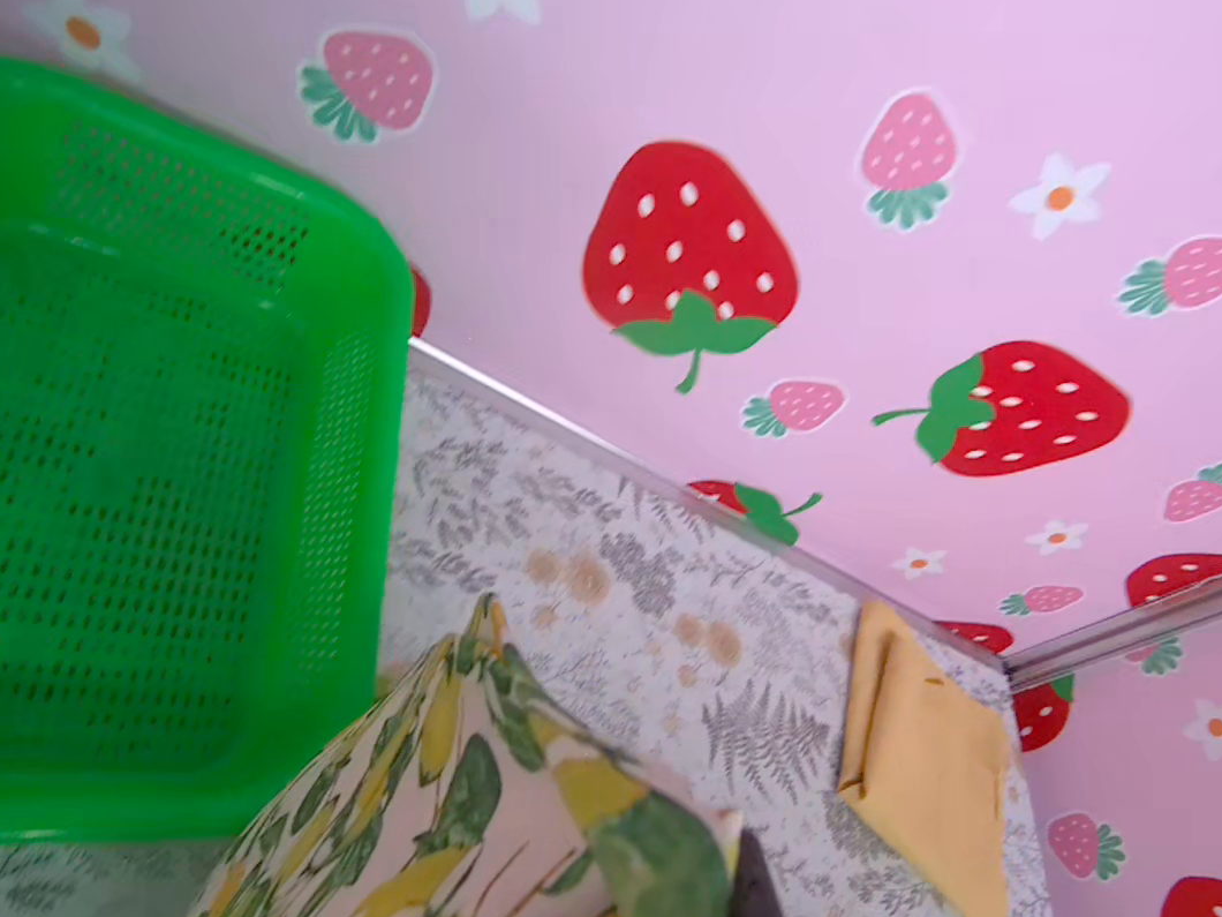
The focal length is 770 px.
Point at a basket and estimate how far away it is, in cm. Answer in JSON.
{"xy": [21, 443], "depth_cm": 42.6}
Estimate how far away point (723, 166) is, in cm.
49.5
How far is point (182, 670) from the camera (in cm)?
42.7
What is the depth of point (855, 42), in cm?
43.8
